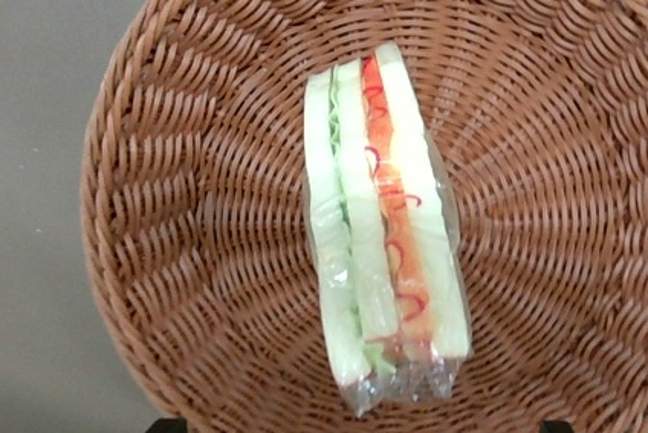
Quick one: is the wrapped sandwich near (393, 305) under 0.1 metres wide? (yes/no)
yes
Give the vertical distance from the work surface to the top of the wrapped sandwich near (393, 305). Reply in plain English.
Its top is 0.132 metres up.
